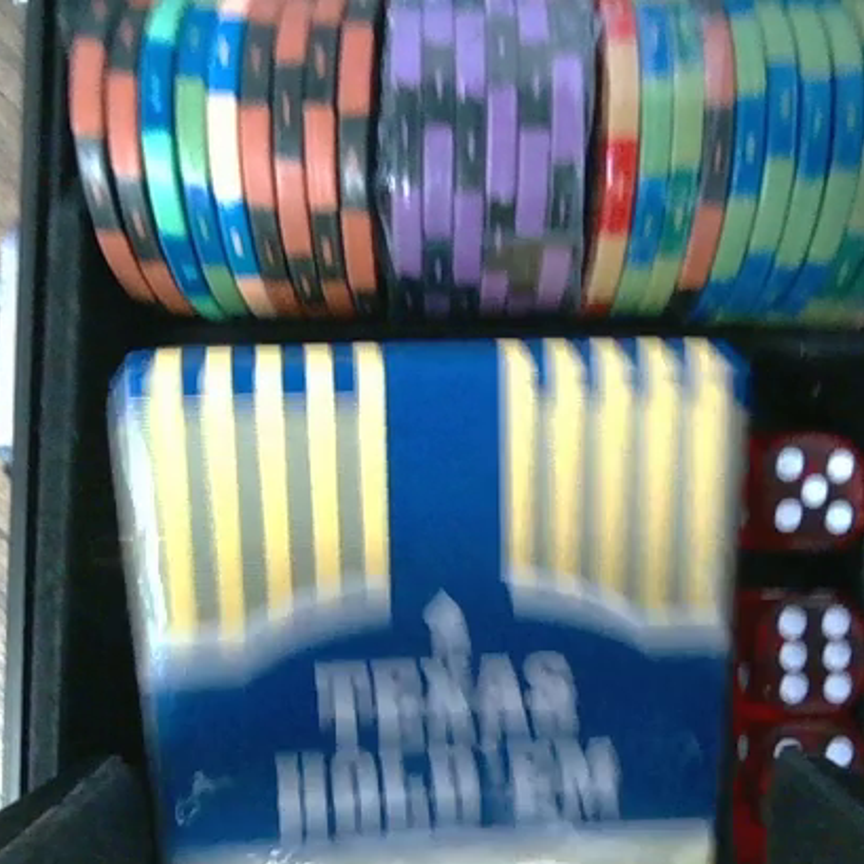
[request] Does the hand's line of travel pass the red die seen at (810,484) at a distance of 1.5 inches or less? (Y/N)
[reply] N.
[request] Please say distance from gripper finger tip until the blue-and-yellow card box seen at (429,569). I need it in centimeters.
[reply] 2.9 centimeters.
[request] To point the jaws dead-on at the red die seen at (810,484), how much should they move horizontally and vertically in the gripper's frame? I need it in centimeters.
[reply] Right 4.8 centimeters, up 2.7 centimeters.
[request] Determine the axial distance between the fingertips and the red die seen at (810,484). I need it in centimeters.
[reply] 3.0 centimeters.
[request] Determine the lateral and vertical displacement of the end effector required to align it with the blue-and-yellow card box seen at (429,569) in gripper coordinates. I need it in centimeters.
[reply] Left 0.3 centimeters, up 2.8 centimeters.
